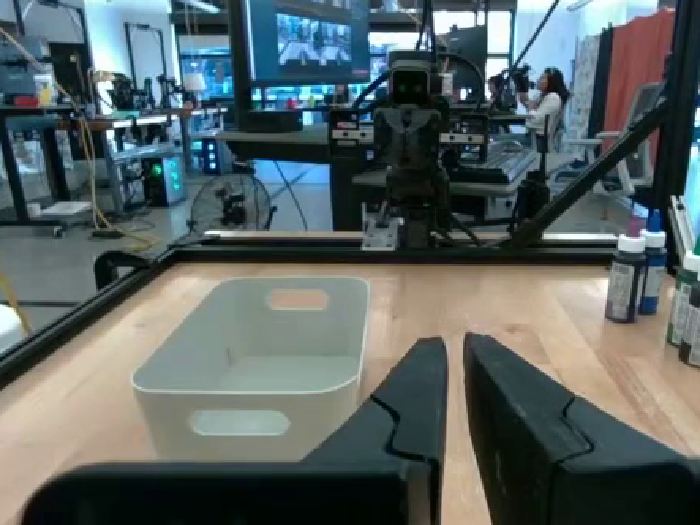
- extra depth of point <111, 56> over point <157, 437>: 445.2 cm
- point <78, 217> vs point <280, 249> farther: Point <78, 217>
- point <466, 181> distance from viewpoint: 101.0 cm
